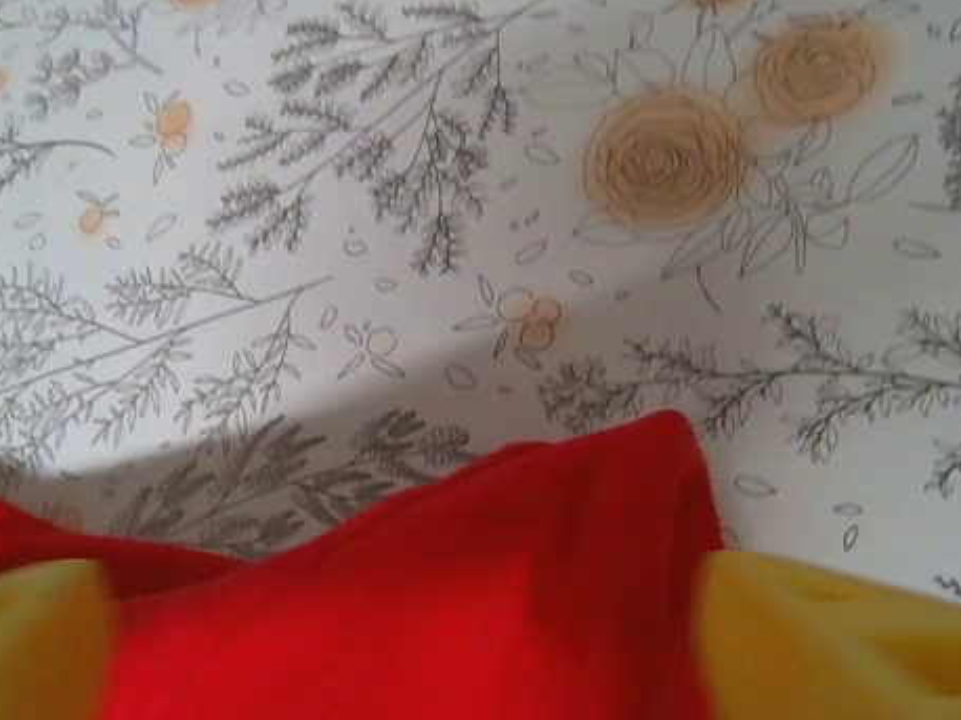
fingertip offset to the red cloth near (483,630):
Right by 1.3 cm, down by 3.2 cm and forward by 2.4 cm
